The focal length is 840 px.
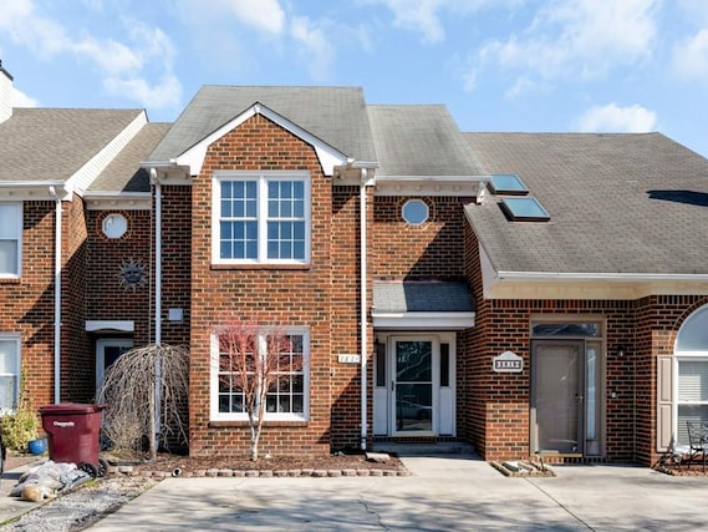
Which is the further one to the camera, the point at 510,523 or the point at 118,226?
the point at 118,226

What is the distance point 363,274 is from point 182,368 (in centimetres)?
378

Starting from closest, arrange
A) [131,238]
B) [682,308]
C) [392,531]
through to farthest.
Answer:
[392,531] → [682,308] → [131,238]

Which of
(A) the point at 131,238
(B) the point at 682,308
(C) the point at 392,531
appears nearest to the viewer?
(C) the point at 392,531

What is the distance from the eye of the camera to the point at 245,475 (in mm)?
13254

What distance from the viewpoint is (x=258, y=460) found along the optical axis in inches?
572

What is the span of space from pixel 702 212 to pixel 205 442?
10541 millimetres

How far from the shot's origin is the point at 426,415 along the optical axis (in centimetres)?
1690

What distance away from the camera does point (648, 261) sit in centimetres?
1449

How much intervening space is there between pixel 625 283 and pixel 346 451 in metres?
5.81

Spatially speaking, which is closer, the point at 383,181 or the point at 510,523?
the point at 510,523

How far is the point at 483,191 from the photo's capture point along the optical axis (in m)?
16.8

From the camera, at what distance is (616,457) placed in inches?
592

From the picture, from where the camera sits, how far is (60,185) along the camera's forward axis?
1612 centimetres

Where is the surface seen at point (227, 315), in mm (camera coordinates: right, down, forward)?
(-2287, 897, 15104)

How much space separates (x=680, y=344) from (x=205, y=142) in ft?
29.7

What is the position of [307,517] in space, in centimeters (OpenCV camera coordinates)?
(-55, 302, 1008)

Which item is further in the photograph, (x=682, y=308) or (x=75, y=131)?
(x=75, y=131)

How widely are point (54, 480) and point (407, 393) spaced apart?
7510mm

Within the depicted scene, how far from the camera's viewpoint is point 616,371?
49.6 ft

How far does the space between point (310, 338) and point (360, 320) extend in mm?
1125

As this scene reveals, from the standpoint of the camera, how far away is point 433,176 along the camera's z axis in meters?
16.5

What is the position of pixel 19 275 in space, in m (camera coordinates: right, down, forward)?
(-6.63, 0.20, 16.53)
